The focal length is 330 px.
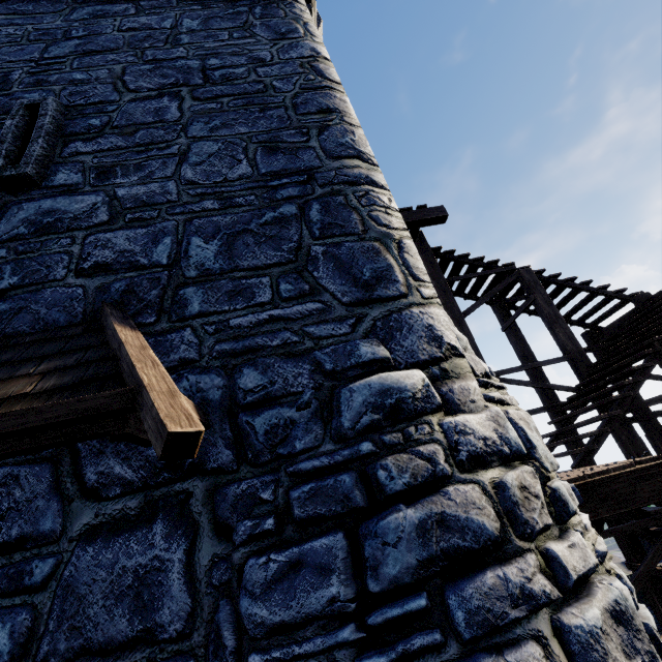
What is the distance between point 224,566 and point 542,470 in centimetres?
213

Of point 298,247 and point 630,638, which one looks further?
point 298,247

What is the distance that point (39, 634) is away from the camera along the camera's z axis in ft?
5.92

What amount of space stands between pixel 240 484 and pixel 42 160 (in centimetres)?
412

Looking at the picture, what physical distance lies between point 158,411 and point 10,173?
382cm

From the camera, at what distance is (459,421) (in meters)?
2.24

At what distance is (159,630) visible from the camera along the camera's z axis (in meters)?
1.81

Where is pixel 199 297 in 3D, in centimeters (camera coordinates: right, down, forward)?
(-113, -29, 285)

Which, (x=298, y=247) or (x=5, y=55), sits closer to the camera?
(x=298, y=247)

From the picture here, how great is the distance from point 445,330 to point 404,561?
66.7 inches

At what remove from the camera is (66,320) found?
108 inches

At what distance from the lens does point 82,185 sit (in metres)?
3.53

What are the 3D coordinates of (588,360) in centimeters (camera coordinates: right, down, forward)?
(569, 65, 733)

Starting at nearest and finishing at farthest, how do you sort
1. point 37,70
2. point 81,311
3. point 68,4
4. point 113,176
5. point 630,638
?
point 630,638, point 81,311, point 113,176, point 37,70, point 68,4

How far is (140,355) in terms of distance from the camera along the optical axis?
1.96 m

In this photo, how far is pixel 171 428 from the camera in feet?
4.39

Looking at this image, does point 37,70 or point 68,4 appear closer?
point 37,70

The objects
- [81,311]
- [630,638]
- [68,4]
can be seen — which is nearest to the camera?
[630,638]

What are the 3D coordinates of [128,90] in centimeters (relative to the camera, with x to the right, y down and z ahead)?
(-270, -321, 442)

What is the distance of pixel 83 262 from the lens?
3033 mm

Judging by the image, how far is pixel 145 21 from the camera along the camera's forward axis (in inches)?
214

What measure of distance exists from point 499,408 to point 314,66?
16.7 ft

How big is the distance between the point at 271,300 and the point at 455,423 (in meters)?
1.72
